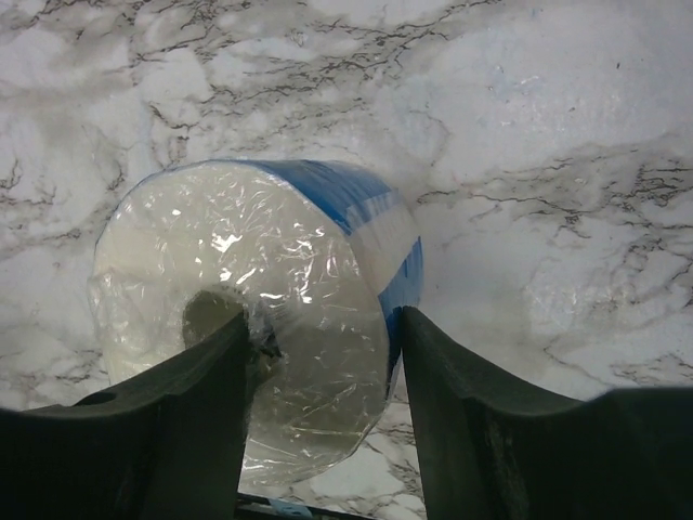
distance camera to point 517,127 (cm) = 19.6
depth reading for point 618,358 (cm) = 20.6
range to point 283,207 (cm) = 11.8
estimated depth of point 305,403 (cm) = 12.9
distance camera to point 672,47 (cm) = 17.5
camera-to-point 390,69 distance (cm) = 20.4
